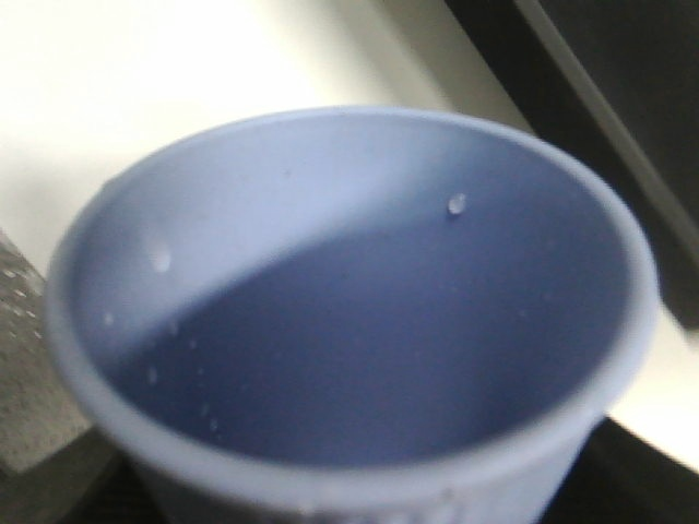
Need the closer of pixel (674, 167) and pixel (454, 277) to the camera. pixel (454, 277)
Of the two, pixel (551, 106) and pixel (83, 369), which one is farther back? pixel (551, 106)
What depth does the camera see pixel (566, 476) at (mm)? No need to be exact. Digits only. 71
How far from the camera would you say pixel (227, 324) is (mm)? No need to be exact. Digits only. 103
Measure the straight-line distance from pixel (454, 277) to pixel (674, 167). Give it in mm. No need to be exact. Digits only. 158
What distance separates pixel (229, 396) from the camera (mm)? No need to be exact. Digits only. 94
